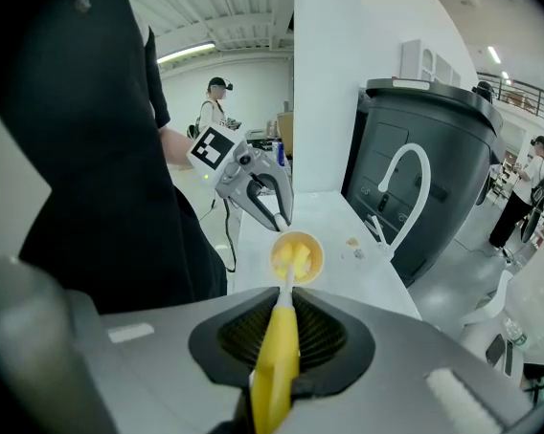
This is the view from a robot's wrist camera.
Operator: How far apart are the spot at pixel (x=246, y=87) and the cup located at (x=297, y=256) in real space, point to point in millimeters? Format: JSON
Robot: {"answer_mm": 4185}
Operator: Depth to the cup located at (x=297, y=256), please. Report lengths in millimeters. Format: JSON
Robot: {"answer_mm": 192}
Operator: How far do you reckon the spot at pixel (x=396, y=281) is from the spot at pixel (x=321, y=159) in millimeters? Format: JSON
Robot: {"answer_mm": 581}
